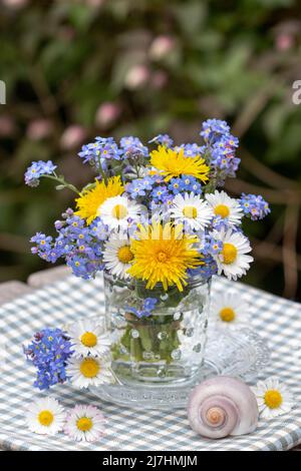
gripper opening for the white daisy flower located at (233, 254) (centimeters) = 2.6
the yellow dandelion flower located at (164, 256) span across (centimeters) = 3.5
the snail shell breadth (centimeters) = 3.4
